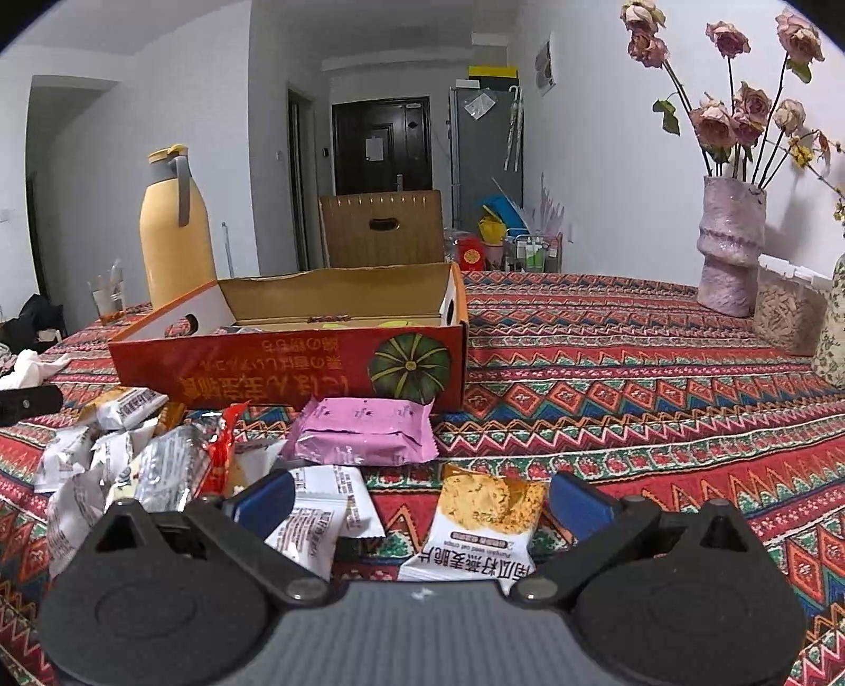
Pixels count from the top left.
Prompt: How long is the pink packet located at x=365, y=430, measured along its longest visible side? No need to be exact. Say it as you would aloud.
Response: Nine centimetres.

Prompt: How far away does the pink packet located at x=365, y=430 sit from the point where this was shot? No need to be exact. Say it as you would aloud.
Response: Twenty-four centimetres.

